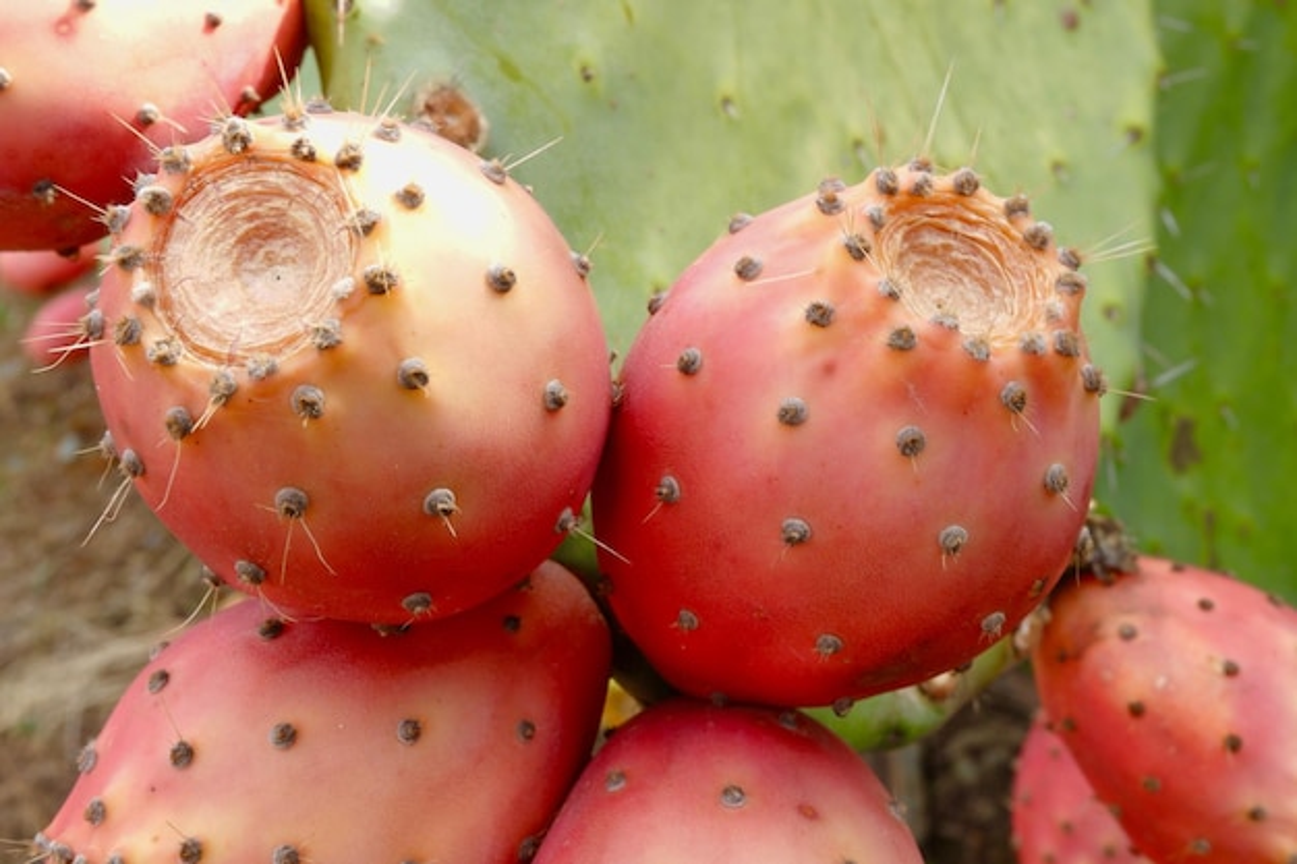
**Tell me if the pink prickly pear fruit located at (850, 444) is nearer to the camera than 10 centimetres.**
No

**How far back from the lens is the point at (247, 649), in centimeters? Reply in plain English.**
25.3 centimetres.

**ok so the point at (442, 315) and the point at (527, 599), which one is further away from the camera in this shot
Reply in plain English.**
My answer is the point at (527, 599).

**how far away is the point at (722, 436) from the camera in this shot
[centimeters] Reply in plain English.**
23.7 centimetres from the camera.

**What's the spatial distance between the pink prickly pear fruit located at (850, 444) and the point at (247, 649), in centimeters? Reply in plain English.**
The distance is about 7.2 centimetres.

